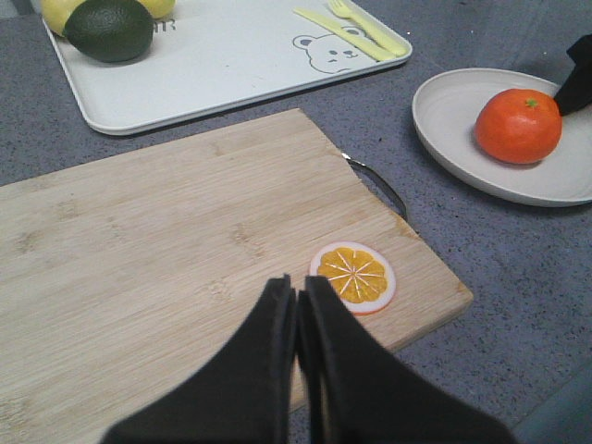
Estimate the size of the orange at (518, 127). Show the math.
Real size ~ 7.0 cm
Opposite edges: (518, 89), (518, 163)
Size in pixels = 163 - 89 = 74 px
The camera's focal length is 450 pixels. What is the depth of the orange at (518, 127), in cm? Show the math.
Depth = focal length * real size / size in pixels = 450 * 7.0 / 74 = 42.6 cm
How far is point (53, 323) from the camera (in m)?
0.27
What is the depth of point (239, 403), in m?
0.07
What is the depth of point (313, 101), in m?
0.48
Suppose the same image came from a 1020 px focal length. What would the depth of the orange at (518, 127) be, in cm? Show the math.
Depth = focal length * real size / size in pixels = 1020 * 7.0 / 74 = 96.5 cm
